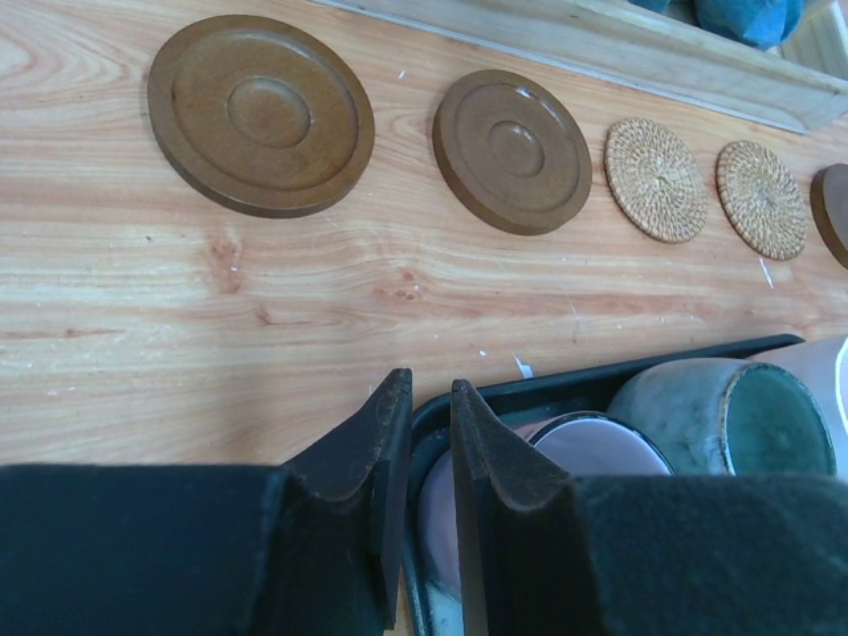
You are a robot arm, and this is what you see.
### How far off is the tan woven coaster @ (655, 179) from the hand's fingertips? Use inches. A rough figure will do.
My estimate: 12 inches.

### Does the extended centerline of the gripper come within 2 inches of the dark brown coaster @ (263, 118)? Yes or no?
no

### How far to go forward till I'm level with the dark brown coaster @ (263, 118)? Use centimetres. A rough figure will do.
16 centimetres in the pointing direction.

